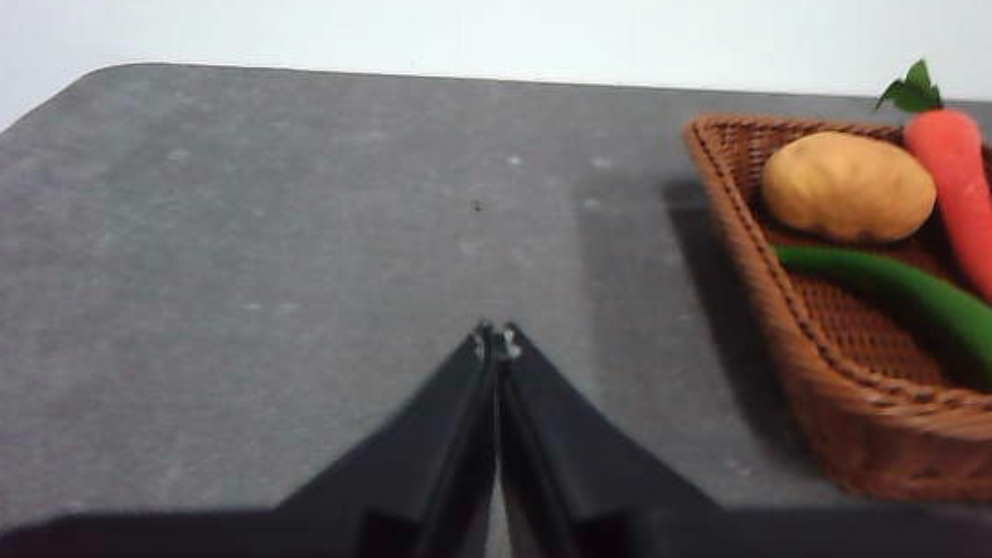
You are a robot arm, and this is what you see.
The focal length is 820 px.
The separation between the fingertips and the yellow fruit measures 0.38 m.
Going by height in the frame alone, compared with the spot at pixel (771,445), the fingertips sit higher.
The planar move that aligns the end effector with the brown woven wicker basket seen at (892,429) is 0.13 m to the right and 0.10 m down.
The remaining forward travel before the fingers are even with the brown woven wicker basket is 0.12 m.
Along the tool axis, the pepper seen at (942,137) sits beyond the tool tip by 0.35 m.
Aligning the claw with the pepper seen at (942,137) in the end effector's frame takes 0.26 m to the right and 0.07 m down.
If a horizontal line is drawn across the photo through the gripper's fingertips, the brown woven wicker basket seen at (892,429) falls below it.
